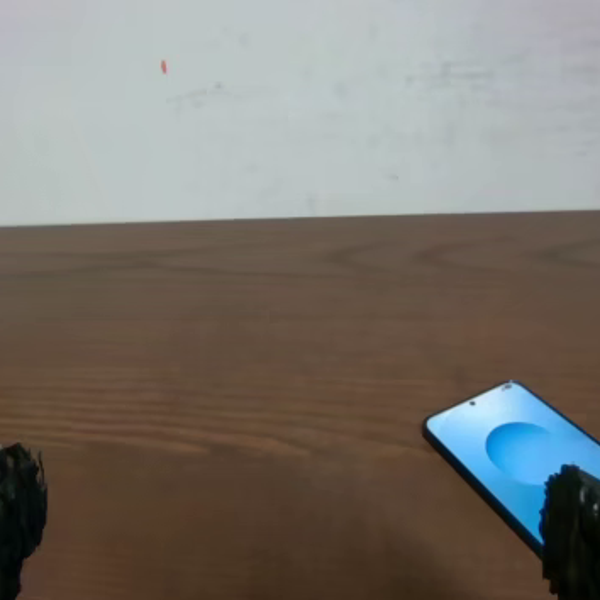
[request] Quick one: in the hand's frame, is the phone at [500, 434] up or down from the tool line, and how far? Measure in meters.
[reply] Down by 0.130 m
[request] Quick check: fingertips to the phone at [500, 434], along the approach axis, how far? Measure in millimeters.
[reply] 177 mm
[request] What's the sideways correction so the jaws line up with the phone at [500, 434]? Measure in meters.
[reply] Right by 0.118 m
